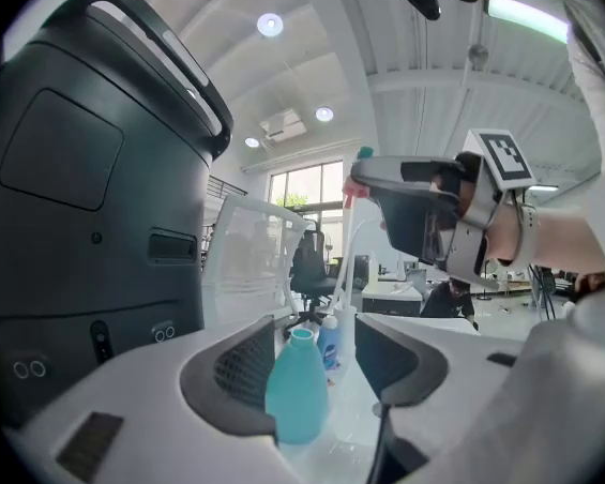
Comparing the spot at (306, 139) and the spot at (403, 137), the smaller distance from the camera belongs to the spot at (403, 137).
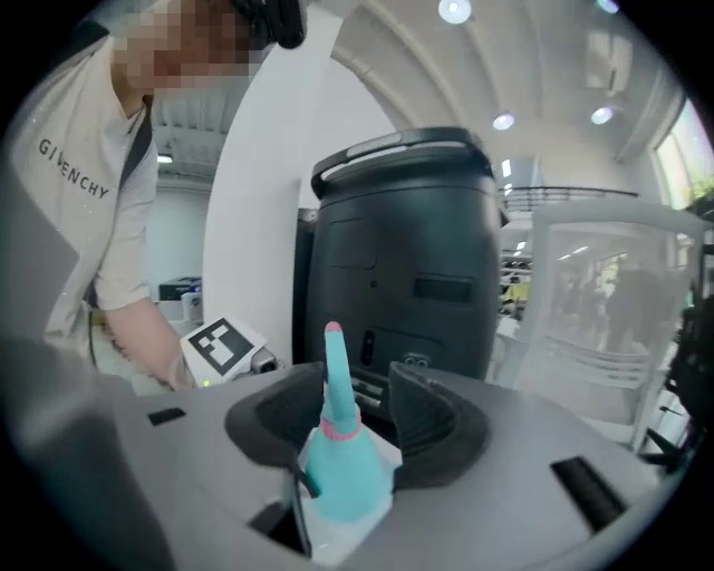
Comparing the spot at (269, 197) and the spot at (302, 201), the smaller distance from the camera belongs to the spot at (269, 197).
